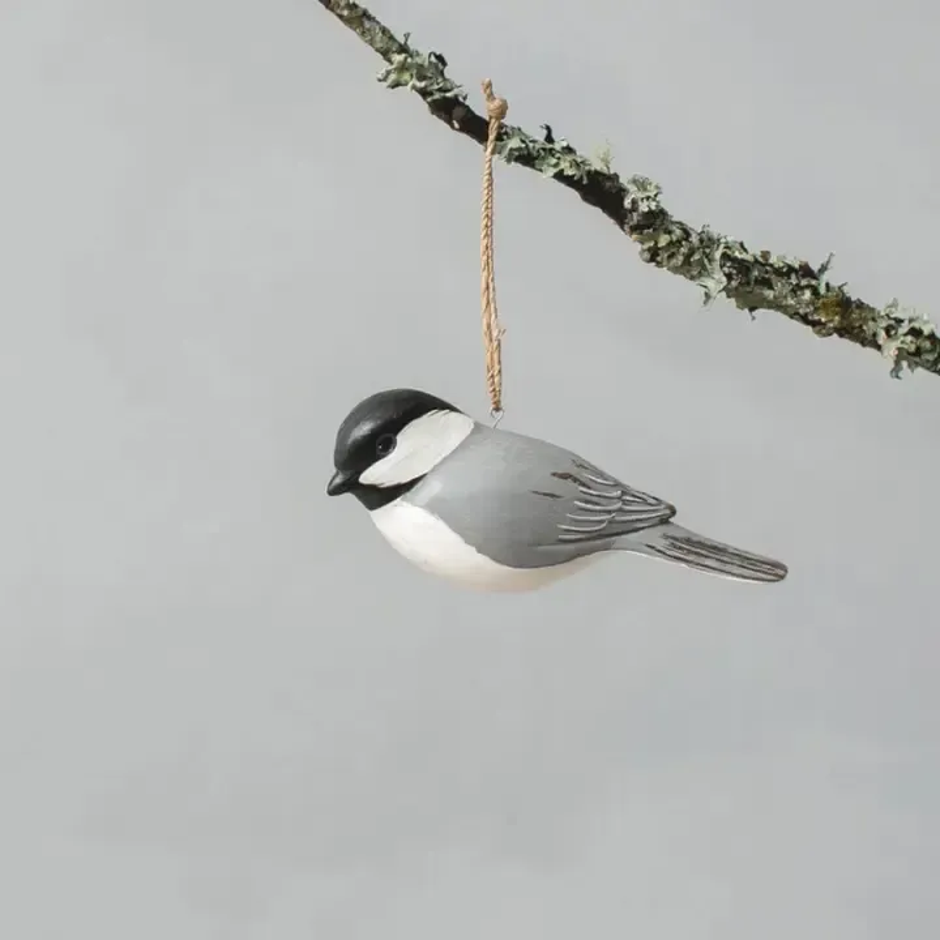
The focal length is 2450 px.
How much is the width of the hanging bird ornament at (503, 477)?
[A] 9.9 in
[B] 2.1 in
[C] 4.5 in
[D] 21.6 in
[C] 4.5 in
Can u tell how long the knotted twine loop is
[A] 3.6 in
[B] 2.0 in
[A] 3.6 in
